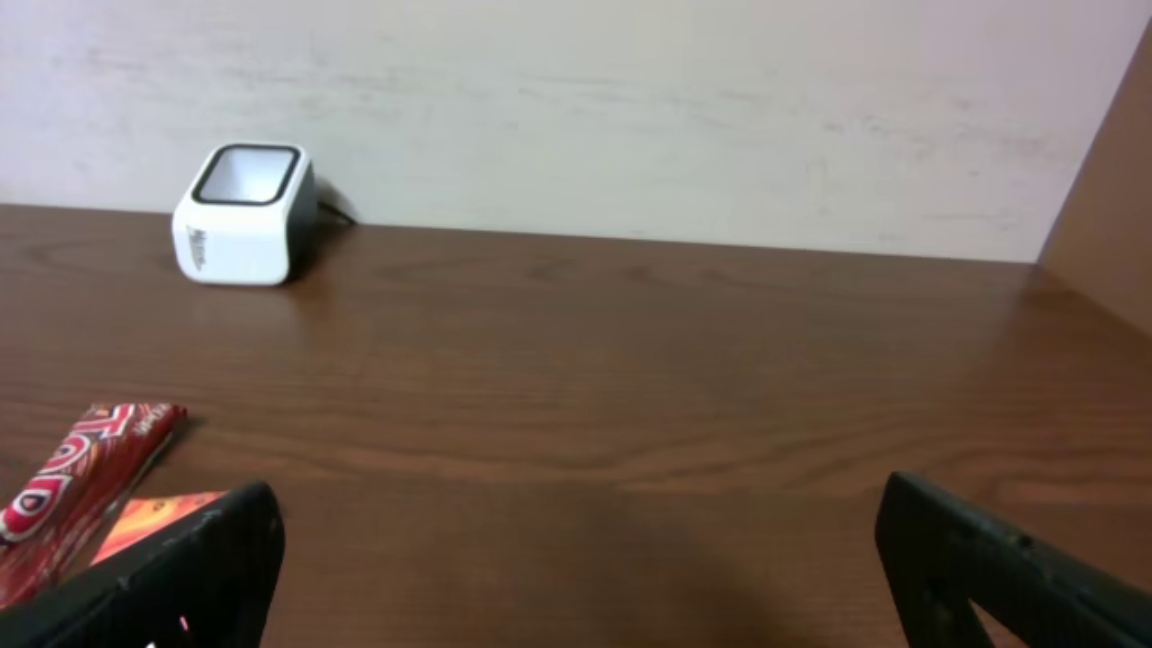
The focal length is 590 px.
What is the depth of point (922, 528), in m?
0.084
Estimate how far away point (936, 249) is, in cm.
62.0
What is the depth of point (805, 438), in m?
0.357
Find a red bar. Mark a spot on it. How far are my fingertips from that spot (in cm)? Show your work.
Where the fingertips would meet: pixel (569, 536), depth ≈ 9.5 cm
Red bar: pixel (81, 477), depth ≈ 26.0 cm
Forward = object depth - fingertip depth = 26.0 - 9.5 = 16.5 cm
Right of the fingertips ≈ -22.0 cm
Down from the fingertips ≈ 3.6 cm
Distance = √(forward² + right² + down²) = √(16.5² + (-22.0)² + 3.6²) = 27.7 cm
